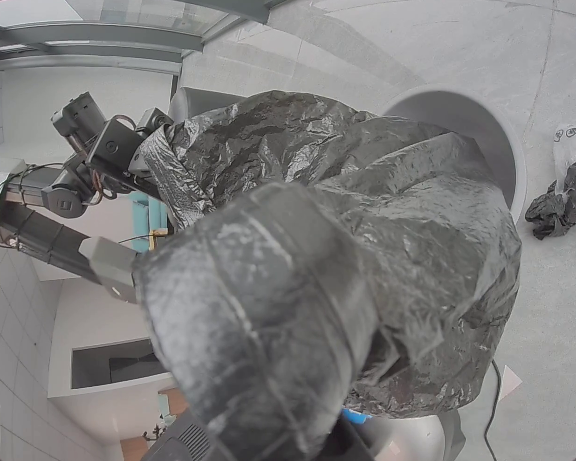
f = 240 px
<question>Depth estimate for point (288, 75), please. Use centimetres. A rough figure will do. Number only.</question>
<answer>82</answer>
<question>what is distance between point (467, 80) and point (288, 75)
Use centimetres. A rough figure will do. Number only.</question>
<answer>65</answer>
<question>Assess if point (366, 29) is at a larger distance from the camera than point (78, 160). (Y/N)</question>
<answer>Y</answer>
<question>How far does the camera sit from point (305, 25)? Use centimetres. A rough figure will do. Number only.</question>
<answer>70</answer>
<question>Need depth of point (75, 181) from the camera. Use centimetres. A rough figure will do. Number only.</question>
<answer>24</answer>
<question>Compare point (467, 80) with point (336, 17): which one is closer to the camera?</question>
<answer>point (467, 80)</answer>
